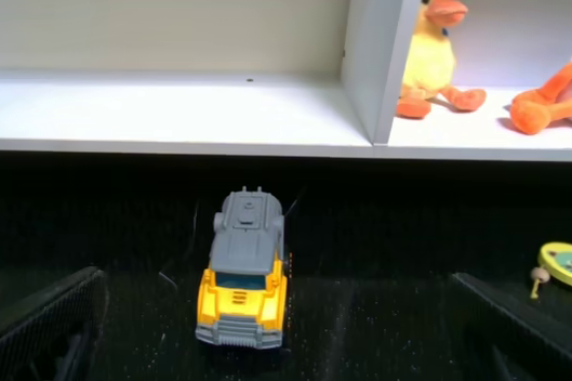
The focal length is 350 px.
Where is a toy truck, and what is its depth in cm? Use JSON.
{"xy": [242, 292], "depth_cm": 22.4}
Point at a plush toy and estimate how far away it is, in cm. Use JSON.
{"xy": [571, 95], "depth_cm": 31.3}
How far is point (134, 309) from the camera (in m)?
0.272
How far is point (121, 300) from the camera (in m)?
0.278
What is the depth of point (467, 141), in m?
0.298
